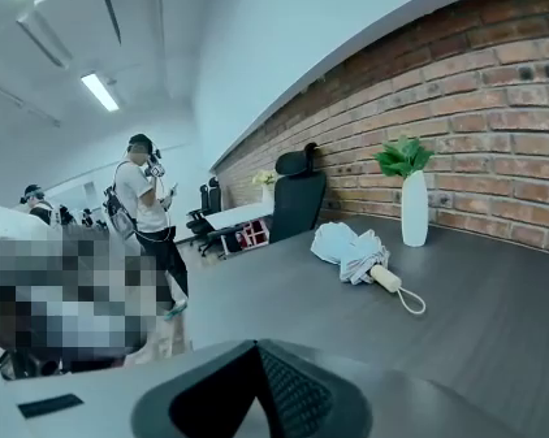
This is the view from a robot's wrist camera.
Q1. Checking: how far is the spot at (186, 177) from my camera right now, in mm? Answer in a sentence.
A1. It's about 3990 mm away.

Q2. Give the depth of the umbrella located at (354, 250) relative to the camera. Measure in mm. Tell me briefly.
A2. Depth: 422 mm.

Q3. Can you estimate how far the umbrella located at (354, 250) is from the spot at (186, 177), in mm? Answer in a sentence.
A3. It's about 4232 mm.

